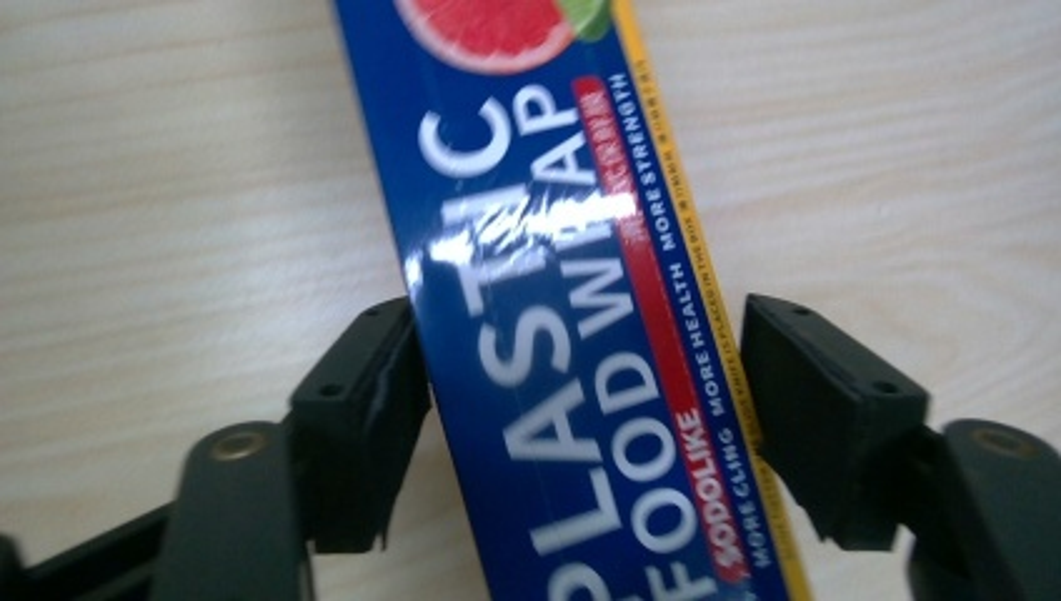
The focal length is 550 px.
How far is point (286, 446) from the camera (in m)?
0.065
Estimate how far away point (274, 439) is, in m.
0.066
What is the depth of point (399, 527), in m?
0.127
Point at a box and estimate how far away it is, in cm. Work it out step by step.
Position in the image: (621, 492)
Opposite edges: (425, 340), (709, 260)
Apparent size = √((709 − 425)² + (340 − 260)²) = 295 px
Actual size ≈ 4.5 cm
Depth = focal length × actual size ÷ apparent size = 550 × 4.5 ÷ 295 = 8.4 cm
